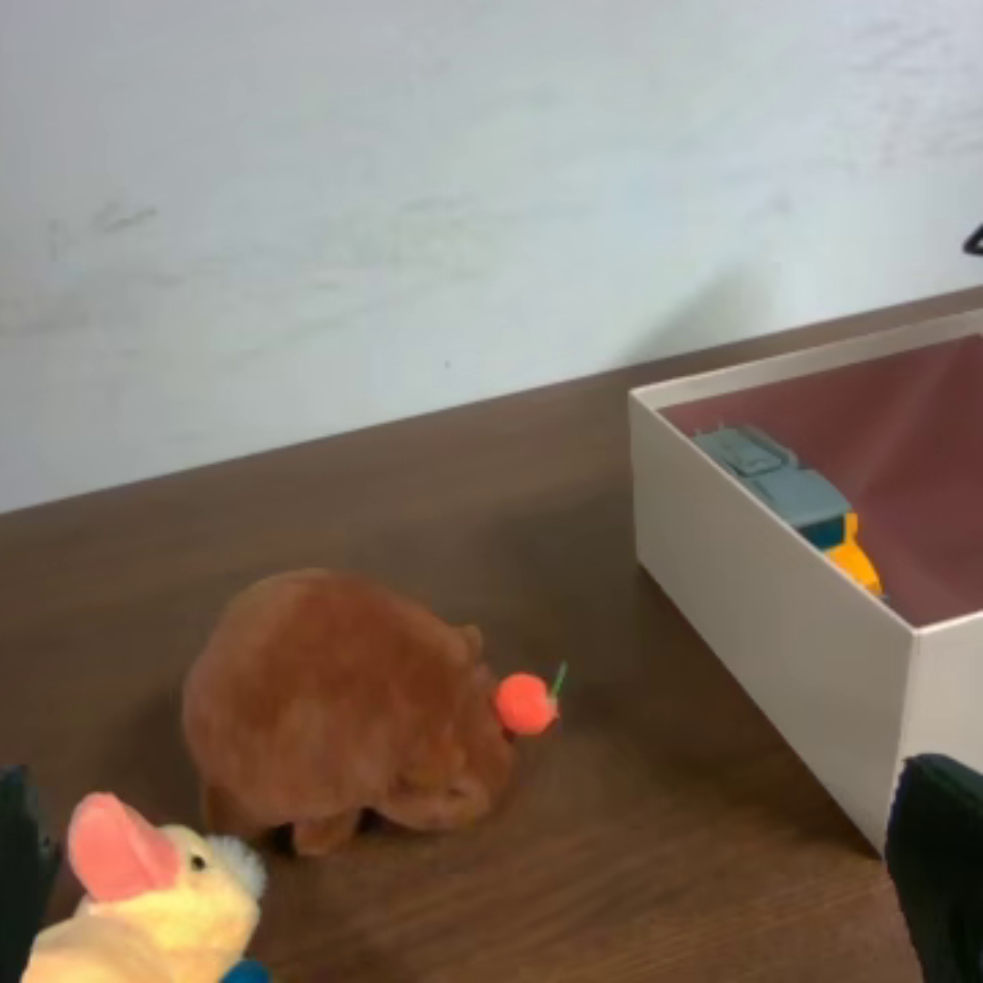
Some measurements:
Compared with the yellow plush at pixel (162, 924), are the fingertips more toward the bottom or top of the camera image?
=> top
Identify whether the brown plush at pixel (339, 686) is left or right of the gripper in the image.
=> left
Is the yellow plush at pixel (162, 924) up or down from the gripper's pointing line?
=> down
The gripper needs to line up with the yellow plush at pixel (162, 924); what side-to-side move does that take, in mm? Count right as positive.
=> -86
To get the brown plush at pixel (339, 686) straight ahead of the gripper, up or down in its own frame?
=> down
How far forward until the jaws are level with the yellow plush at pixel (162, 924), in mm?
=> 93
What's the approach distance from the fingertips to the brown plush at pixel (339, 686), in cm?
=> 15.6
